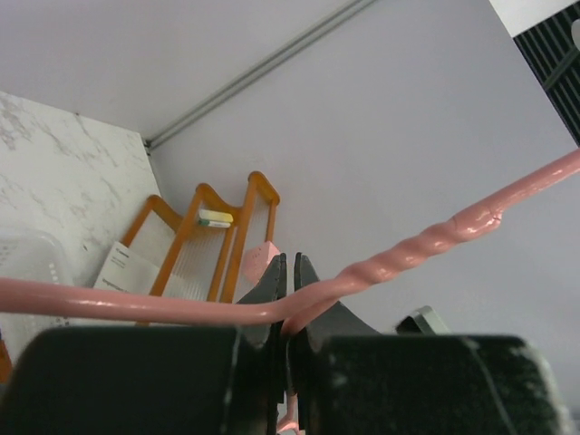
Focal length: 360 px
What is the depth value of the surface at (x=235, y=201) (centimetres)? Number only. 98.1
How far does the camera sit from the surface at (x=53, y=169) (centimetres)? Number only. 72.3
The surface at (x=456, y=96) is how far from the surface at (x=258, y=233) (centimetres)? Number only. 53.2
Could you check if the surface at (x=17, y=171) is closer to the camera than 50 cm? no
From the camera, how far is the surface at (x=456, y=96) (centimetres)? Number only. 77.6
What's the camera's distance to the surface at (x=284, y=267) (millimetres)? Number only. 131
